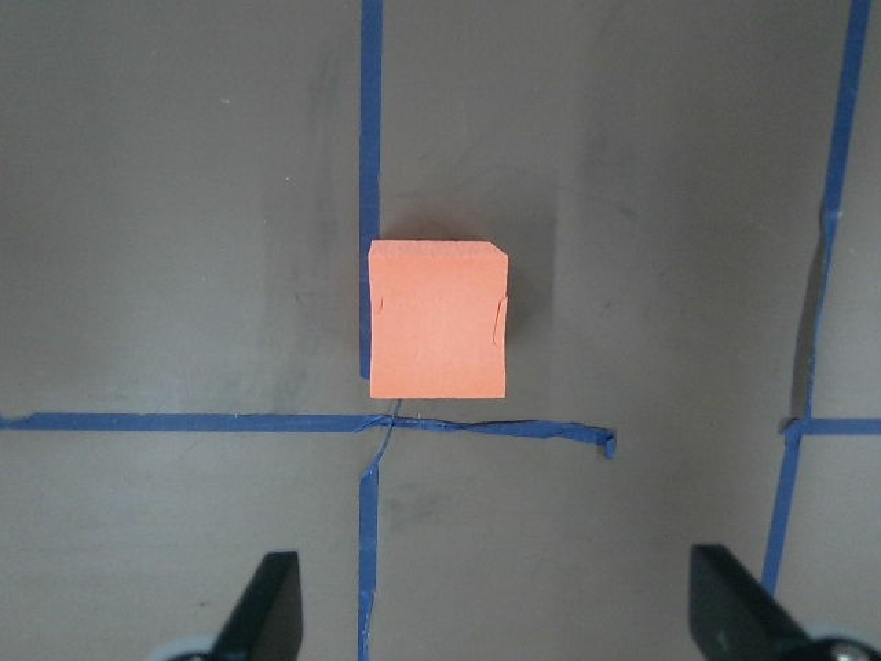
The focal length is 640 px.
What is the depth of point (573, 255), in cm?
32.3
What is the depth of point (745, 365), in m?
0.342
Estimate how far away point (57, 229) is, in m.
0.304
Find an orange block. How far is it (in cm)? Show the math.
Pixel: (438, 292)
Opposite edges: (372, 318), (504, 318)
Size in the image = 504 - 372 = 132 px
Actual size: about 5.5 cm
Depth = focal length * actual size / size in the image = 640 * 5.5 / 132 = 26.7 cm
